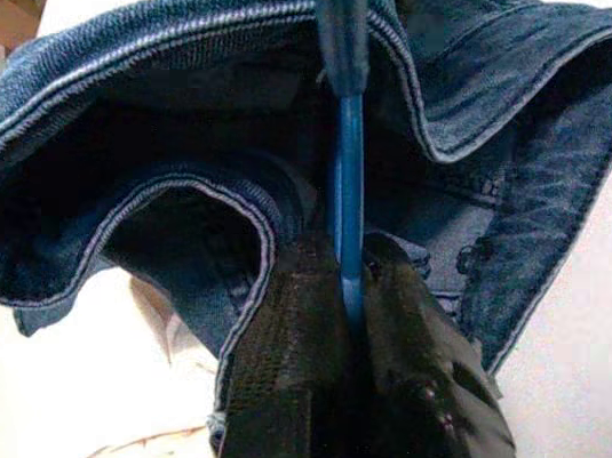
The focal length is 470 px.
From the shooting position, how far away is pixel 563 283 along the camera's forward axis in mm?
145

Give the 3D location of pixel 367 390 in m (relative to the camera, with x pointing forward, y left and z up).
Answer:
(0.065, -0.008, -0.022)

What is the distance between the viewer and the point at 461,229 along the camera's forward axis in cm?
16.3

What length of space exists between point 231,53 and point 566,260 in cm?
12.2

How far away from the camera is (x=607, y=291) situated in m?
0.14

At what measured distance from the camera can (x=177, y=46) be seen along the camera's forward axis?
71mm

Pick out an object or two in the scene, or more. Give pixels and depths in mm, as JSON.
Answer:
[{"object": "jeans", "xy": [526, 158], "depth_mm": 159}]

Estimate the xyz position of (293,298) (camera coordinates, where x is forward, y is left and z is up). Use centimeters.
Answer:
(6.7, 0.2, -1.0)

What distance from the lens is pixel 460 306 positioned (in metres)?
0.16

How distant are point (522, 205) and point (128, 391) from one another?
0.715ft

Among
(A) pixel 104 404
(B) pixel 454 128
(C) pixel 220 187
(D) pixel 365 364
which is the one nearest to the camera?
(D) pixel 365 364

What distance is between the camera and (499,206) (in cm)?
16.0

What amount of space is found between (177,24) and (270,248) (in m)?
0.04

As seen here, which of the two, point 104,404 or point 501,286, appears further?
point 104,404

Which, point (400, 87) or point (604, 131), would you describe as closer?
point (400, 87)

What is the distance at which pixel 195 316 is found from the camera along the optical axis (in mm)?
131

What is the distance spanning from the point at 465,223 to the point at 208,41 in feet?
0.39

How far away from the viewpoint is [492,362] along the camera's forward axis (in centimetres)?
14.7
